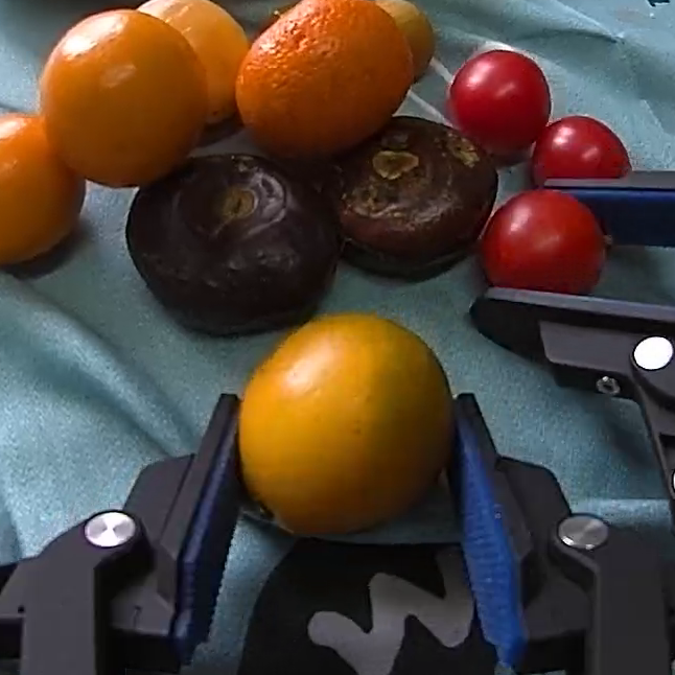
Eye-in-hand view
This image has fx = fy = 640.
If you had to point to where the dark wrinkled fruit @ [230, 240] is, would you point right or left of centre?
Left
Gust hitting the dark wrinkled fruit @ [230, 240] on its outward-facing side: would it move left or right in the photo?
Right
